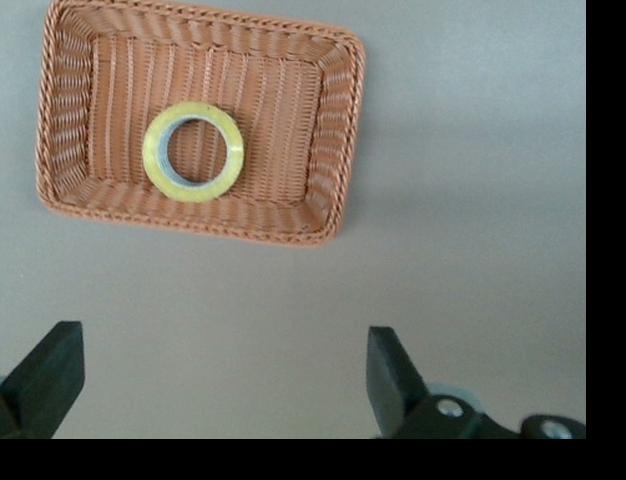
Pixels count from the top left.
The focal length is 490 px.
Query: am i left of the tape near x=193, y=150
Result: nope
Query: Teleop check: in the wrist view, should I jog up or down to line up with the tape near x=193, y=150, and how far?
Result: up: 4.9 cm
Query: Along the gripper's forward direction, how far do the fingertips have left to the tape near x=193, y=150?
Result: 43.4 cm
